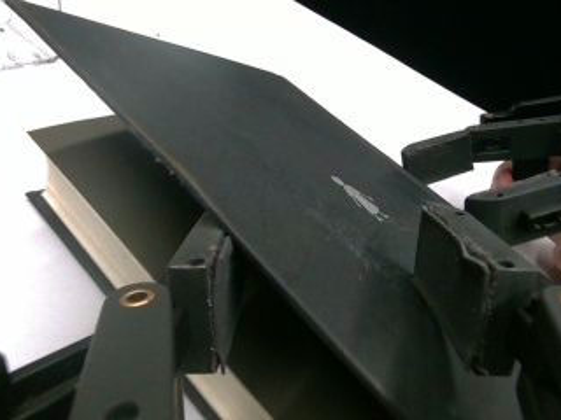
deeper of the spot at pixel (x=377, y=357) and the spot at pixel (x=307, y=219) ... the spot at pixel (x=307, y=219)
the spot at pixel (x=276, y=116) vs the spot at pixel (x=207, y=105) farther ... the spot at pixel (x=276, y=116)
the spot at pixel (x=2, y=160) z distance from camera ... 6.7 in
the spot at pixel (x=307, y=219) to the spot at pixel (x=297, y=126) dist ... 3.4 in
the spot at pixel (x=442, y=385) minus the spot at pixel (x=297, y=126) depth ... -4.1 in
